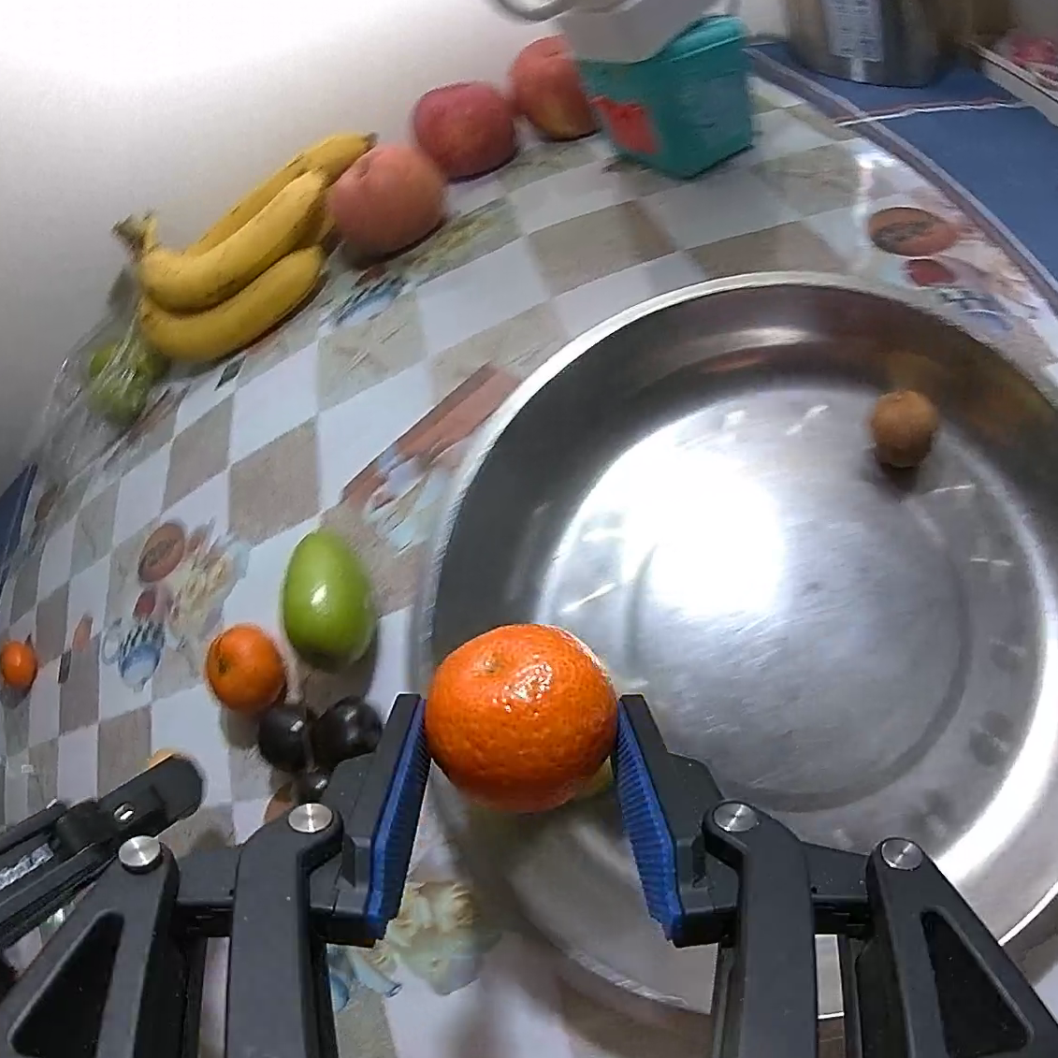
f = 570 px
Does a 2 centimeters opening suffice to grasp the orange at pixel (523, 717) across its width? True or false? false
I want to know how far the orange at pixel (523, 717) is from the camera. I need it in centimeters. 10.2 centimeters or so.
